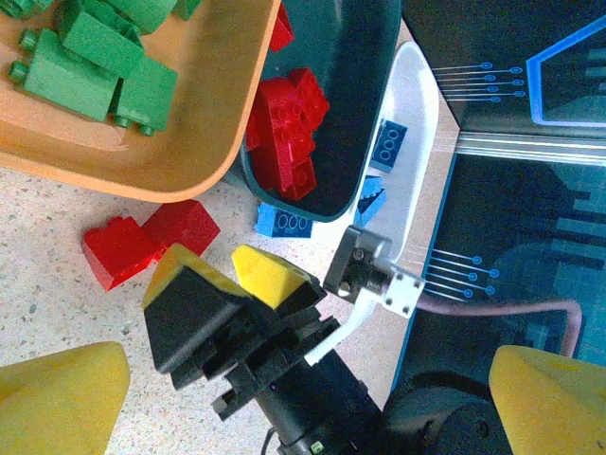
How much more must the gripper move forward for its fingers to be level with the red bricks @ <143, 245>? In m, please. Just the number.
0.132

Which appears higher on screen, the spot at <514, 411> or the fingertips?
the fingertips

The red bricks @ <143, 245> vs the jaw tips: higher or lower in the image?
higher

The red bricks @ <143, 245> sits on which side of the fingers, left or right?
left

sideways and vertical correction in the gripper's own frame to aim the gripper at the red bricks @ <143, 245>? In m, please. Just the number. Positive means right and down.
-0.105, 0.043

